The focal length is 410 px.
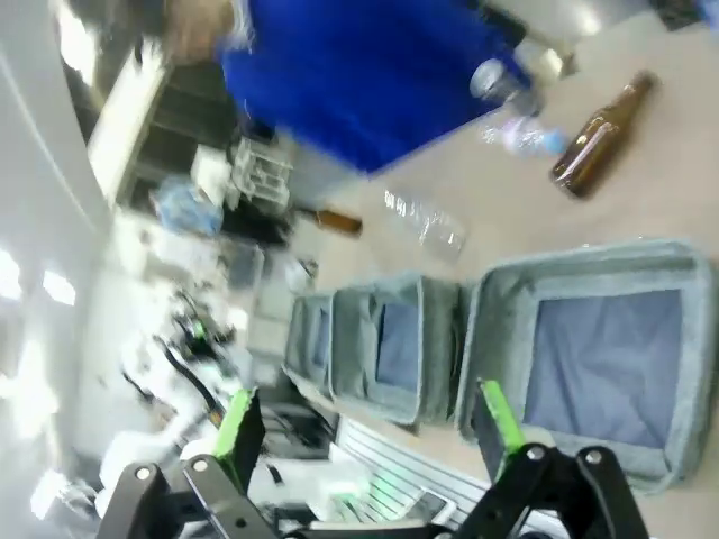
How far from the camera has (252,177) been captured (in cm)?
473.4

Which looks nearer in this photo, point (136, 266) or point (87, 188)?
point (87, 188)

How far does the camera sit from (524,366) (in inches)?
18.98

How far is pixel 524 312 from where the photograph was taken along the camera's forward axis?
1.628 feet

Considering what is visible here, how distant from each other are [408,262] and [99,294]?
18.375 ft

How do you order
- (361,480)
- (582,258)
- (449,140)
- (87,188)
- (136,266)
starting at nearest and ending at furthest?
(582,258), (449,140), (361,480), (87,188), (136,266)

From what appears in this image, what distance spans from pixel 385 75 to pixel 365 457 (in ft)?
3.082

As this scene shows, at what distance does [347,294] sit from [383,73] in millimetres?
473

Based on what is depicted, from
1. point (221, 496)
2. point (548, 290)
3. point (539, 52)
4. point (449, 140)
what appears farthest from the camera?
point (539, 52)

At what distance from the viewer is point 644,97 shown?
366 millimetres

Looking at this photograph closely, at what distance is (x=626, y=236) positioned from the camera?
39.4 centimetres

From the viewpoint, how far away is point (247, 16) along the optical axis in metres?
0.669

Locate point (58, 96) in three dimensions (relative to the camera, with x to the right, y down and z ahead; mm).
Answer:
(-2404, -1481, 2342)

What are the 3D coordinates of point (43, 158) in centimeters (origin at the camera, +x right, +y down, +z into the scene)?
(-255.4, -98.7, 244.1)

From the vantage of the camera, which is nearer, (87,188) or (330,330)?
(330,330)

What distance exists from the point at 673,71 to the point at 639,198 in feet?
0.602

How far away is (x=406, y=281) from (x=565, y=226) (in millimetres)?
242

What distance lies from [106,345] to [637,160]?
19.736 feet

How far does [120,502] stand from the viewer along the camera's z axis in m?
0.075

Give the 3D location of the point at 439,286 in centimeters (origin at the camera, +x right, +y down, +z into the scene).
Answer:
(11.7, 0.9, 58.3)

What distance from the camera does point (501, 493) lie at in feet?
0.276

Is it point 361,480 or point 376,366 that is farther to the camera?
point 361,480

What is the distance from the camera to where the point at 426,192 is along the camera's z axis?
80.4 cm
